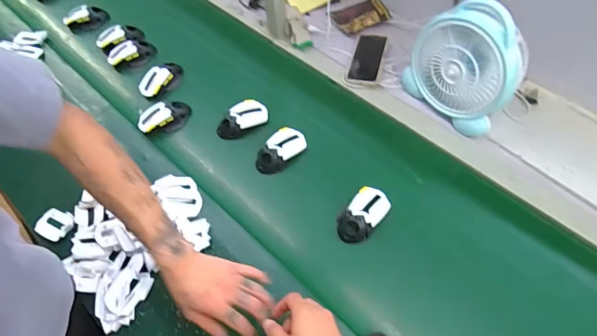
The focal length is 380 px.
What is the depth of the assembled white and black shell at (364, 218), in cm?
73.0
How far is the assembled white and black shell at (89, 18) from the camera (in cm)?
110.4
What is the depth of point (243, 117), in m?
0.847
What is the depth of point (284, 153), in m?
0.796
